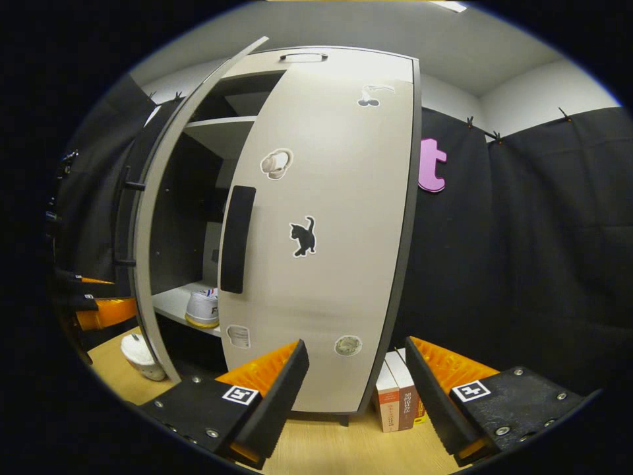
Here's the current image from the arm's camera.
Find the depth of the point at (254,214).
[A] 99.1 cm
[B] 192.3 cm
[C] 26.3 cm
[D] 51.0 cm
C

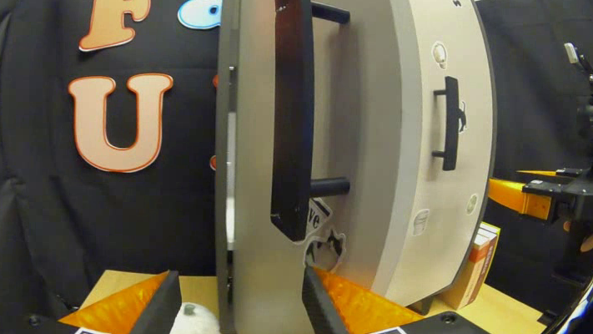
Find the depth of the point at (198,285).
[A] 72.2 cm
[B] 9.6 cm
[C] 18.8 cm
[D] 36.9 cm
A

